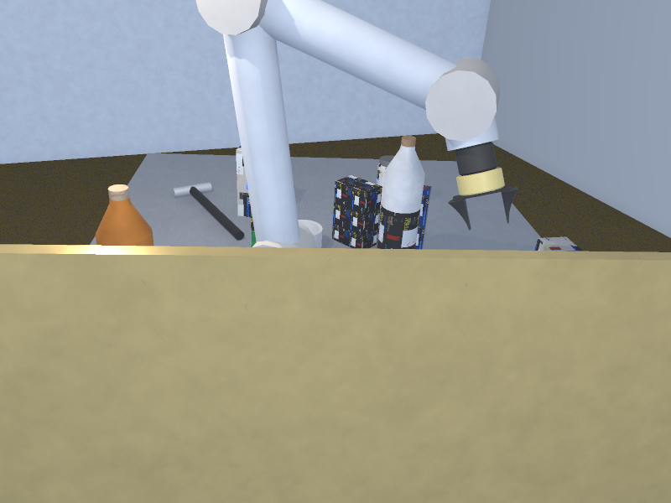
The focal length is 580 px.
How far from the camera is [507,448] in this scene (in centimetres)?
80.7

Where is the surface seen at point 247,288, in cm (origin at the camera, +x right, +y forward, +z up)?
(-9.9, 65.1, -4.2)

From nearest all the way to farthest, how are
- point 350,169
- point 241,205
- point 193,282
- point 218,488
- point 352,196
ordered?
point 193,282 < point 218,488 < point 352,196 < point 241,205 < point 350,169

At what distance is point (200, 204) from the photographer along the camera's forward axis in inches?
62.78

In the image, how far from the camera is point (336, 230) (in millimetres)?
1450

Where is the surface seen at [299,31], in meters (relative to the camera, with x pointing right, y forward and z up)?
(-0.051, 0.809, 0.308)

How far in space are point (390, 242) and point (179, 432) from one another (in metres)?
0.689

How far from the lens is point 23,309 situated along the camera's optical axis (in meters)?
0.642

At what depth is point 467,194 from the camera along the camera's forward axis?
0.854 meters

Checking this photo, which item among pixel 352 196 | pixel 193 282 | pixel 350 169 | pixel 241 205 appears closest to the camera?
pixel 193 282

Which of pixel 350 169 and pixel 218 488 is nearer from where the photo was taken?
pixel 218 488

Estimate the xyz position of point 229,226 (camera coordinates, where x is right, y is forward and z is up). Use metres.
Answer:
(-0.267, 1.455, 0.062)

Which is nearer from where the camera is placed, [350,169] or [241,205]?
[241,205]

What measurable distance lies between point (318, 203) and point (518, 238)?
56.2cm

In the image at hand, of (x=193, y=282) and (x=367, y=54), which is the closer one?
(x=193, y=282)

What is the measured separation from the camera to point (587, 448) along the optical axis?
0.820 m

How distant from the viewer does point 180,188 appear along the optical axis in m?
1.643

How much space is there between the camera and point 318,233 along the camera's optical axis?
1.390 meters

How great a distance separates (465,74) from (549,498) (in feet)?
2.078

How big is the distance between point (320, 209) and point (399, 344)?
3.157 ft

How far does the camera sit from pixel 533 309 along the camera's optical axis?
2.279 feet

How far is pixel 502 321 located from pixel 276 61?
0.496m

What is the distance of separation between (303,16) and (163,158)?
124.2 centimetres
